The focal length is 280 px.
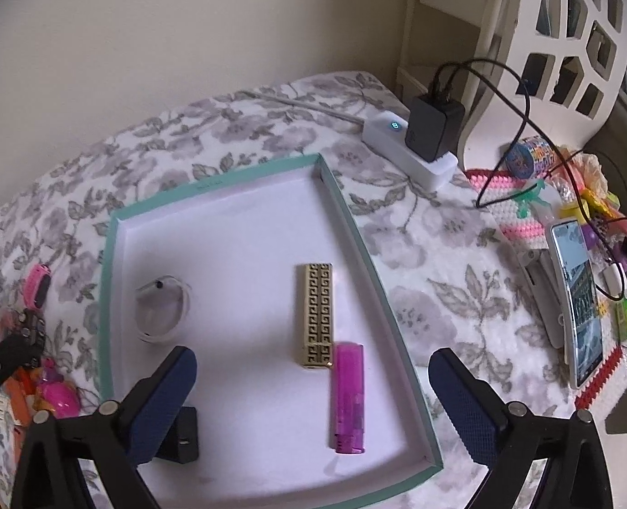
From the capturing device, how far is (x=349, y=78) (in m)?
0.422

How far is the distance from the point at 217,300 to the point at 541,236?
38.5 centimetres

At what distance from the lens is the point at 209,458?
0.157m

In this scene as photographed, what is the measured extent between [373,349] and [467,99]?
37.1 cm

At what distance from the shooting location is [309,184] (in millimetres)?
286

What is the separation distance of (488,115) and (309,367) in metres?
0.325

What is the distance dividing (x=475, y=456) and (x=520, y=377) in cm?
18.6

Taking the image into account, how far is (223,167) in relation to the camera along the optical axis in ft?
1.012

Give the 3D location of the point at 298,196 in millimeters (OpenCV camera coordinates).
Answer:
(-15, -59, 279)

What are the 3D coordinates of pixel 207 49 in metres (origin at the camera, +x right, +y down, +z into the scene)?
(-0.172, -0.340, 0.347)

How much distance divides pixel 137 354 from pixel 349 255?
206mm

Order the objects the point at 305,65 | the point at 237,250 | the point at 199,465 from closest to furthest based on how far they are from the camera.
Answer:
the point at 199,465, the point at 237,250, the point at 305,65

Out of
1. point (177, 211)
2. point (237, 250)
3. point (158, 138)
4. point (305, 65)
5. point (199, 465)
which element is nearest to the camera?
point (199, 465)

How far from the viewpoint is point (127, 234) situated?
261mm

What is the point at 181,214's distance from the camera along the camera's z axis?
10.65 inches

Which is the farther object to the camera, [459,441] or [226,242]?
[226,242]

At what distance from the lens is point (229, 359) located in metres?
0.198

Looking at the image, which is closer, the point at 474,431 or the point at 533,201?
the point at 474,431

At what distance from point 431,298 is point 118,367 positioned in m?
0.278

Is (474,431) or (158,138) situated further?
(158,138)

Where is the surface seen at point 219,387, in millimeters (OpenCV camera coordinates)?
(-71, 100, 187)

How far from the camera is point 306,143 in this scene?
1.065ft

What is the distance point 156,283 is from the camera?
0.631 feet
